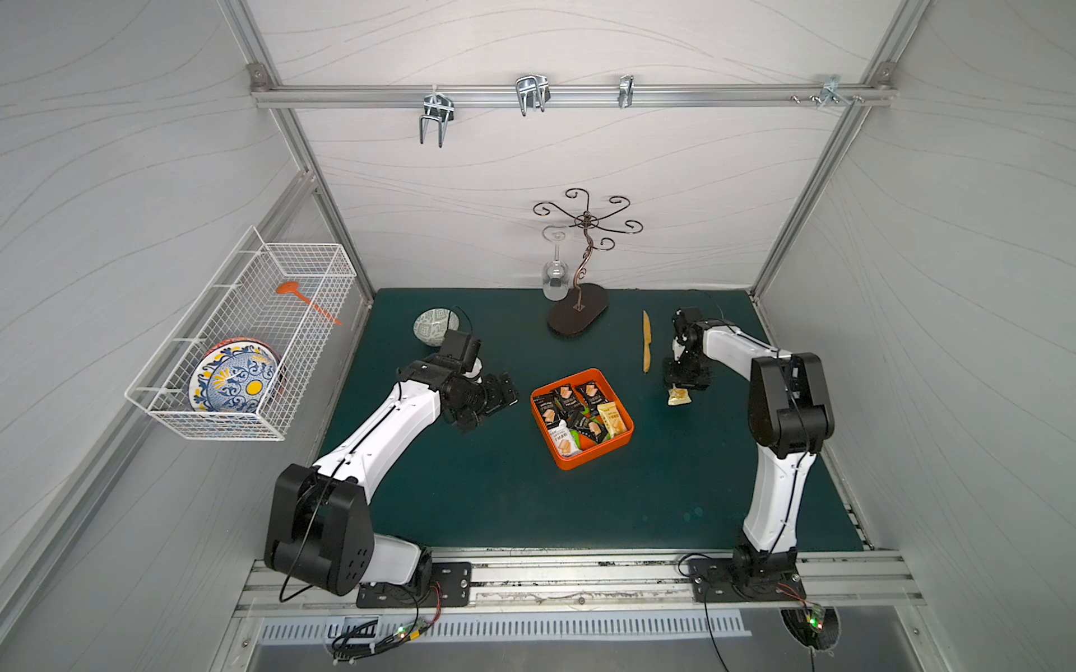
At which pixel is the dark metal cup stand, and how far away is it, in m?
(582, 303), 1.166 m
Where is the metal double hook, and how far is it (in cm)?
(437, 106), 80.0 cm
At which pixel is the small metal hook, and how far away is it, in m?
(625, 97), 0.794 m
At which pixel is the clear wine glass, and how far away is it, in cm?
(554, 278), 99.4 cm
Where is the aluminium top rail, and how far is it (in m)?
(263, 97), 0.791 m
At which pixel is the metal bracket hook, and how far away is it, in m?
(830, 91), 0.782 m
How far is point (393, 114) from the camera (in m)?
0.852
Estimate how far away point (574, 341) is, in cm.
112.6
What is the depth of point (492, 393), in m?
0.759
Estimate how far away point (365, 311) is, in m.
1.245
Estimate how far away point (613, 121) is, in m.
0.896
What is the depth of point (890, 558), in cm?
79.5
